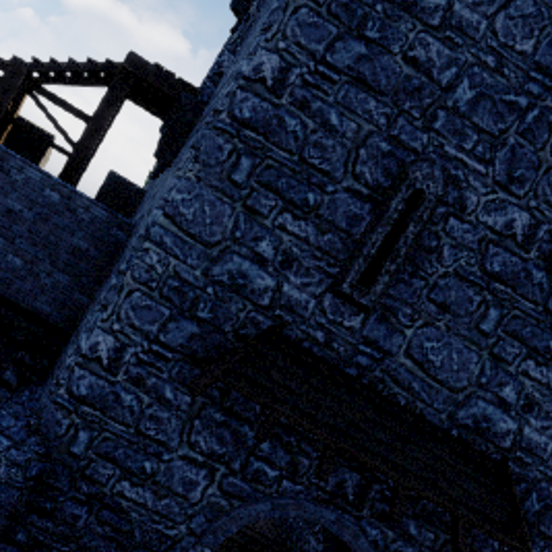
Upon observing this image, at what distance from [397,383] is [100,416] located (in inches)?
190

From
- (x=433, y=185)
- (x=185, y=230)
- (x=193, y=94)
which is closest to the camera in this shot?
(x=185, y=230)

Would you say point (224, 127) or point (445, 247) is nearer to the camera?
point (224, 127)

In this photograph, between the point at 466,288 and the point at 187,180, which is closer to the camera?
the point at 187,180

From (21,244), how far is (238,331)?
5011mm

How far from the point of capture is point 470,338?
37.9 ft

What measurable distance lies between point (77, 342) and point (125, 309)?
1030mm

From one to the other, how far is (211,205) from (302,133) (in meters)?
1.77

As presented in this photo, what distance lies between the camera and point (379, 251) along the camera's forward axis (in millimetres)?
10937

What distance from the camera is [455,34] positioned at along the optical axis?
1106cm

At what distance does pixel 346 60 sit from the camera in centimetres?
1064

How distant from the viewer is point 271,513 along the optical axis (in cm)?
1082

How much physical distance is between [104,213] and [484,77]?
6.91 meters

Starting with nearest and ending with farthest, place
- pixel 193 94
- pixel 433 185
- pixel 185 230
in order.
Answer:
pixel 185 230
pixel 433 185
pixel 193 94

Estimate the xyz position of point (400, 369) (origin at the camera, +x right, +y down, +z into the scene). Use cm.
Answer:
(186, 151, 1128)

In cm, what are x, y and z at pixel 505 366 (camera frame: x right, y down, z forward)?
(354, 150, 1174)

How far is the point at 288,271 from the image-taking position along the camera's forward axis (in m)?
10.7

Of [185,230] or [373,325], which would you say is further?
[373,325]

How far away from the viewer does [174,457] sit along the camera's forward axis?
1042 centimetres

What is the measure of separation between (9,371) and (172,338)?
4894 millimetres

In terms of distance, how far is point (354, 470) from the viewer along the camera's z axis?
36.8 ft

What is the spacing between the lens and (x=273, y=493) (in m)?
10.9

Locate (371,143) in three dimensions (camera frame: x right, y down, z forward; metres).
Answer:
(1.34, -2.02, 10.85)
